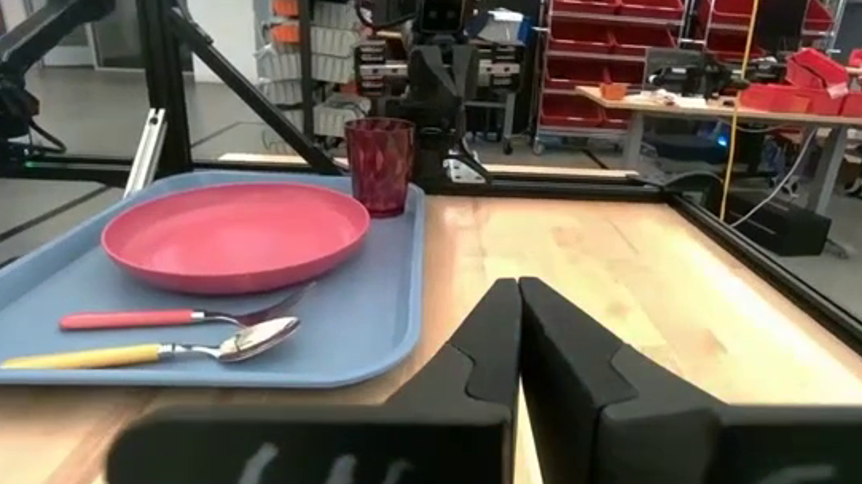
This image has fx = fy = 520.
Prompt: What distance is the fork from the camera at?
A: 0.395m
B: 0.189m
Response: A

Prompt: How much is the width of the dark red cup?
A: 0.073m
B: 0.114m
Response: A

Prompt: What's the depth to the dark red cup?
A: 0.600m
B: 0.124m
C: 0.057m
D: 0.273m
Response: A

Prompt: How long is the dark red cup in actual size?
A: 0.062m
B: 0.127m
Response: B

